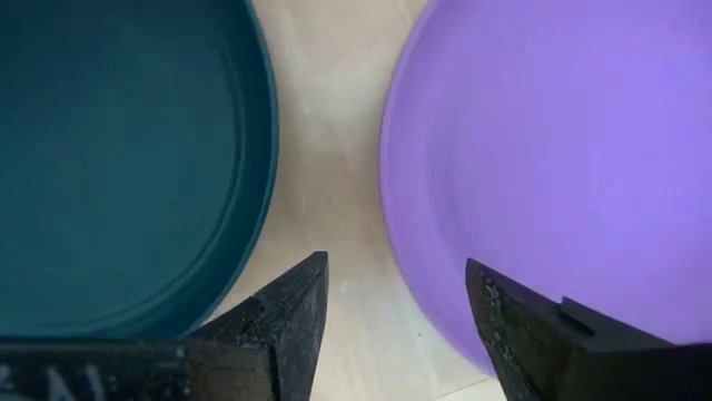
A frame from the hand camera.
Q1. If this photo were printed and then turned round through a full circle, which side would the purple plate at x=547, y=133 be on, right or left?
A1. right

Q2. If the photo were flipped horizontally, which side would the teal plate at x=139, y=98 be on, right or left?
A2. right

